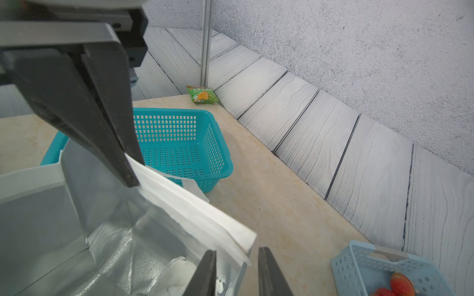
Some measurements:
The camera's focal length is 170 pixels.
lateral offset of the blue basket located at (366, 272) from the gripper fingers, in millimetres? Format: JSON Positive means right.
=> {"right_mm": 294}
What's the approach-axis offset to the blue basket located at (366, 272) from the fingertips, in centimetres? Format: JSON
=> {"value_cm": 16.4}
